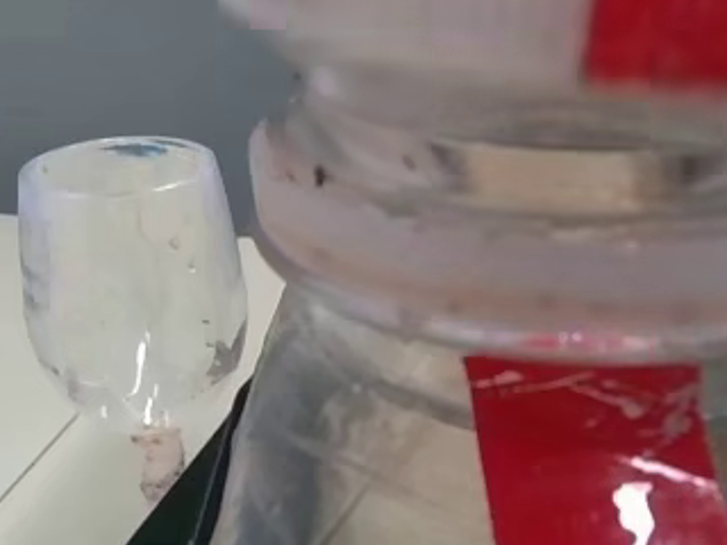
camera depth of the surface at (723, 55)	7 cm
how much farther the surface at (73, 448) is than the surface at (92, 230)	18 cm
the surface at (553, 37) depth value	7 cm
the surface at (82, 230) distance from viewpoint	26 cm
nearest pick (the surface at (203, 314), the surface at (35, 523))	the surface at (203, 314)
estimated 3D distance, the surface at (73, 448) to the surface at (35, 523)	5 cm
